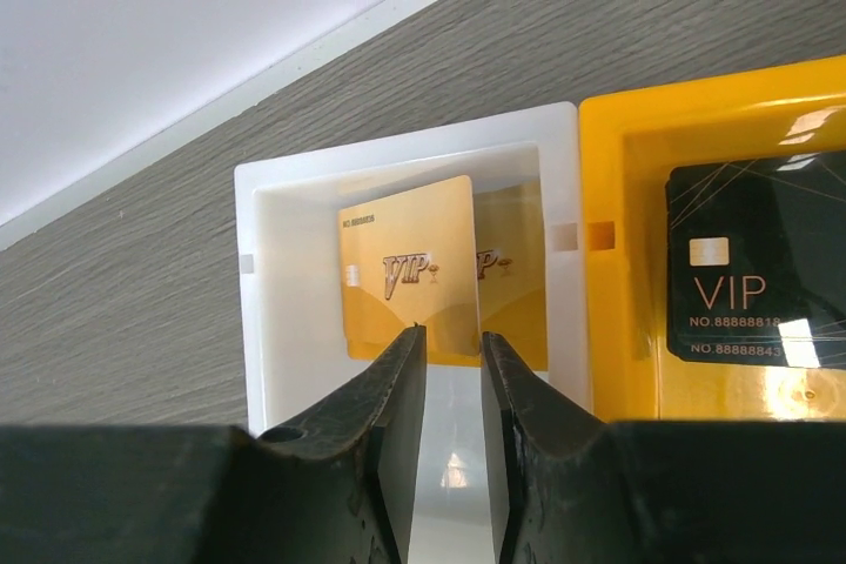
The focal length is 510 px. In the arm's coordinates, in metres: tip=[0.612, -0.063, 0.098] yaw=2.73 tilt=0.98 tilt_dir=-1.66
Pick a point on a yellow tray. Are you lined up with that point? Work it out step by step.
Yellow tray: at (770, 82)
Going straight down, the gripper lands at: (454, 340)
Offset right in the picture: about 0.082 m
Offset up in the picture: about 0.062 m
Picture right, in the arm's axes = (cos(yaw), sin(yaw)) = (cos(2.73), sin(2.73)) = (-0.916, 0.400)
Picture up, in the arm's axes = (-sin(yaw), cos(yaw)) = (-0.400, -0.916)
Move = offset right * picture right + offset up * picture up = 0.082 * (-0.916, 0.400) + 0.062 * (-0.400, -0.916) = (-0.100, -0.024) m
Target = tip + move = (0.612, -0.063) + (-0.100, -0.024) = (0.512, -0.087) m
Distance to move = sqrt((-0.100)^2 + (-0.024)^2) = 0.103 m
Lined up (within 0.02 m)? 0.103 >= 0.02, so no
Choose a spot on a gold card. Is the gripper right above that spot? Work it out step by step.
Gold card: at (410, 264)
Going straight down, the gripper lands at: (454, 340)
Offset right in the picture: about -0.018 m
Offset up in the picture: about 0.024 m
Picture right, in the arm's axes = (cos(yaw), sin(yaw)) = (cos(2.73), sin(2.73)) = (-0.916, 0.400)
Picture up, in the arm's axes = (-sin(yaw), cos(yaw)) = (-0.400, -0.916)
Move = offset right * picture right + offset up * picture up = -0.018 * (-0.916, 0.400) + 0.024 * (-0.400, -0.916) = (0.007, -0.029) m
Target = tip + move = (0.612, -0.063) + (0.007, -0.029) = (0.619, -0.092) m
Distance to move = sqrt(0.007^2 + (-0.029)^2) = 0.030 m
Lined up (within 0.02 m)? 0.030 >= 0.02, so no
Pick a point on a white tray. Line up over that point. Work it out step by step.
White tray: at (407, 141)
Going straight down, the gripper lands at: (454, 340)
Offset right in the picture: about -0.013 m
Offset up in the picture: about 0.060 m
Picture right, in the arm's axes = (cos(yaw), sin(yaw)) = (cos(2.73), sin(2.73)) = (-0.916, 0.400)
Picture up, in the arm's axes = (-sin(yaw), cos(yaw)) = (-0.400, -0.916)
Move = offset right * picture right + offset up * picture up = -0.013 * (-0.916, 0.400) + 0.060 * (-0.400, -0.916) = (-0.012, -0.060) m
Target = tip + move = (0.612, -0.063) + (-0.012, -0.060) = (0.600, -0.123) m
Distance to move = sqrt((-0.012)^2 + (-0.060)^2) = 0.061 m
Lined up before moving (within 0.02 m)? 0.061 >= 0.02, so no
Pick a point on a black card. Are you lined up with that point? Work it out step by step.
Black card: at (816, 270)
Going straight down, the gripper lands at: (454, 340)
Offset right in the picture: about 0.098 m
Offset up in the picture: about 0.022 m
Picture right, in the arm's axes = (cos(yaw), sin(yaw)) = (cos(2.73), sin(2.73)) = (-0.916, 0.400)
Picture up, in the arm's axes = (-sin(yaw), cos(yaw)) = (-0.400, -0.916)
Move = offset right * picture right + offset up * picture up = 0.098 * (-0.916, 0.400) + 0.022 * (-0.400, -0.916) = (-0.099, 0.019) m
Target = tip + move = (0.612, -0.063) + (-0.099, 0.019) = (0.513, -0.044) m
Distance to move = sqrt((-0.099)^2 + 0.019^2) = 0.101 m
Lined up (within 0.02 m)? 0.101 >= 0.02, so no
